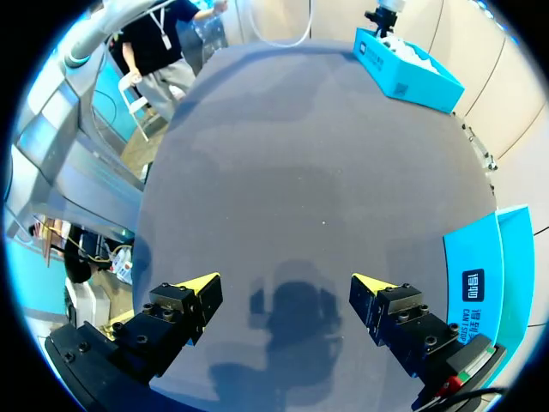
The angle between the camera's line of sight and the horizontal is 68 degrees.
